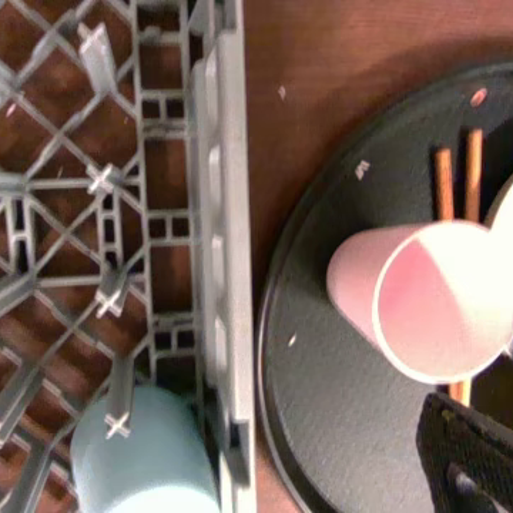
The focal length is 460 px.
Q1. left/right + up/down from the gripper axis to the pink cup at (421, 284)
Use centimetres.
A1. Right by 12.1 centimetres, down by 5.4 centimetres

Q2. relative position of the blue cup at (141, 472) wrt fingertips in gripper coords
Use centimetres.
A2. Left by 2.7 centimetres, down by 10.0 centimetres, forward by 6.9 centimetres

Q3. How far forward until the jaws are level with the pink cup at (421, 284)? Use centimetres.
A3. 15.4 centimetres

